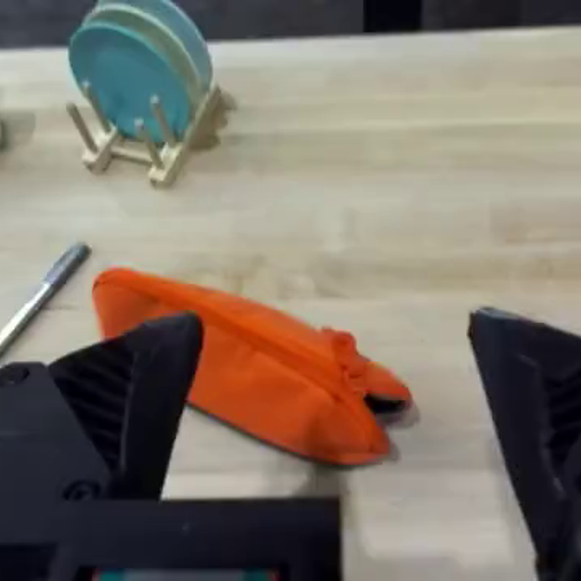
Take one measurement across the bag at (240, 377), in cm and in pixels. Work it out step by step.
Real span: about 8.6 cm
Edge pixels: (225, 423), (265, 305)
Apparent span = sqrt((265 - 225)^2 + (423 - 305)^2) = 125 px
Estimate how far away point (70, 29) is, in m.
2.008
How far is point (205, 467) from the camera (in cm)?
41.5
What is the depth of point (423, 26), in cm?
191.8
